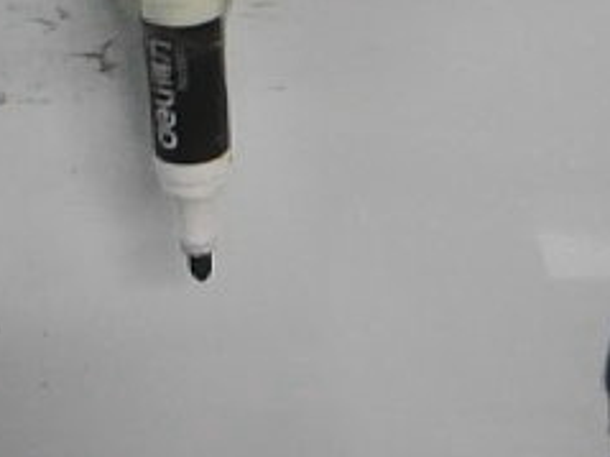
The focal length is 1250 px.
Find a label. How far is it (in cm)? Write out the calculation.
Location: (182, 57)
Edge pixels: (148, 95), (224, 89)
Size in pixels = √((224 - 148)² + (95 - 89)²) = 76 px
Actual size ≈ 1.4 cm
Distance = focal length × actual size / size in pixels = 1250 × 1.4 / 76 = 23.0 cm
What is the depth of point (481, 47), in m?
0.25
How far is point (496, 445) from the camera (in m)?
0.30
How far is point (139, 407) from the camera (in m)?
0.29
